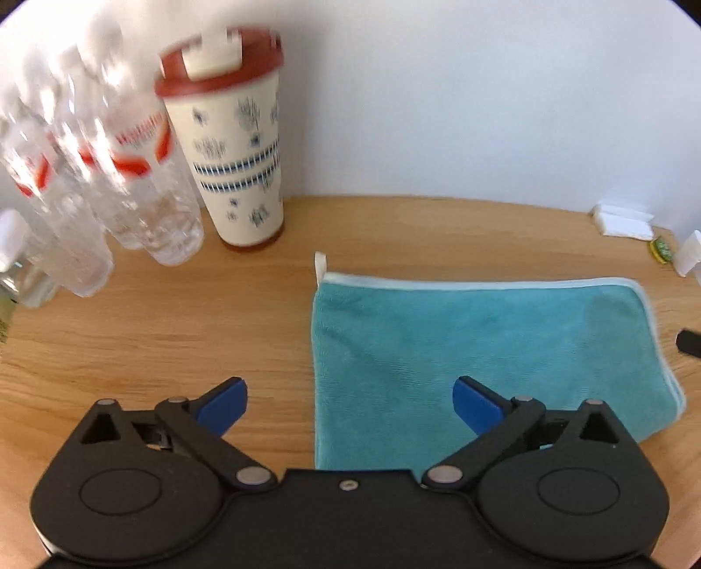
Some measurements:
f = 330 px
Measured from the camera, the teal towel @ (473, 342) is 0.254 m away.
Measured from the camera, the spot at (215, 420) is 0.100 m away.
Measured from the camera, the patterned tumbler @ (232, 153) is 0.182 m away.
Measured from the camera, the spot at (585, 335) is 0.261 m away.
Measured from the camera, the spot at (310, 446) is 0.213 m away.
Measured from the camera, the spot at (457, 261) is 0.297 m away.
